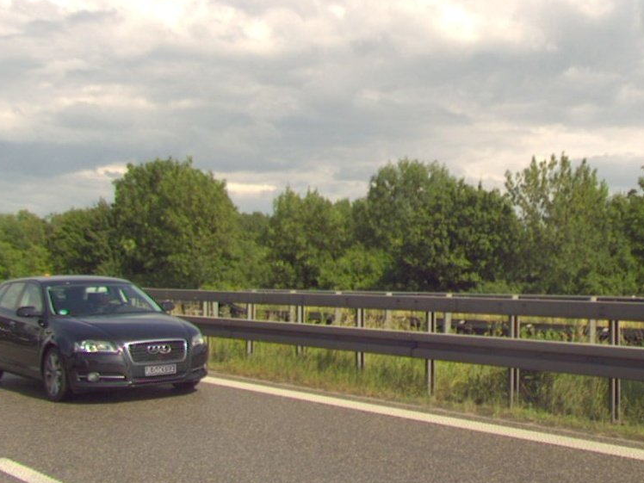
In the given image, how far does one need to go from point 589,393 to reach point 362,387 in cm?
286

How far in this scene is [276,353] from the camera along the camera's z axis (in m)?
14.2

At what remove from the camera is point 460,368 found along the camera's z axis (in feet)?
35.3

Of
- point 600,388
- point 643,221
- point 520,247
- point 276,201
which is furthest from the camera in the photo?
point 276,201

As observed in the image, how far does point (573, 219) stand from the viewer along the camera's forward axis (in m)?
41.1

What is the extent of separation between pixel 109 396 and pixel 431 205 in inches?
1439

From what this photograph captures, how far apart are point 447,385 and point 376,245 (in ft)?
148

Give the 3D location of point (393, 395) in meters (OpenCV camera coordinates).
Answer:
(0.86, 1.76, 10.07)

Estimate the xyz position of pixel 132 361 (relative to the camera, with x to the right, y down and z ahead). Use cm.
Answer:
(-216, 135, 1022)

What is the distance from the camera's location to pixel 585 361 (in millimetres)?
8175

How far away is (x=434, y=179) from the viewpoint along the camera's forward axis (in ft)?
177

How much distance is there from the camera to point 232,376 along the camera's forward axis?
488 inches

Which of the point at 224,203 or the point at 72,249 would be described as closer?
the point at 224,203

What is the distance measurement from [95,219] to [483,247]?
142ft

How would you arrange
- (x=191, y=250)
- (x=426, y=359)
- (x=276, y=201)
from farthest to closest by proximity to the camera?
(x=191, y=250) → (x=276, y=201) → (x=426, y=359)

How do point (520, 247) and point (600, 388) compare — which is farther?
point (520, 247)

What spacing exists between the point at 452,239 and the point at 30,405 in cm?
3565

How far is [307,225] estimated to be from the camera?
187ft

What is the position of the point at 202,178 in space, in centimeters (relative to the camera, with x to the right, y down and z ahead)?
(-925, -484, 6993)

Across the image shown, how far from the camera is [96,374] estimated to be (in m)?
10.0

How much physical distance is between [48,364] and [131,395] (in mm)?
976

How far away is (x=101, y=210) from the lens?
79396mm

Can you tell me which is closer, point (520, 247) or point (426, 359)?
point (426, 359)
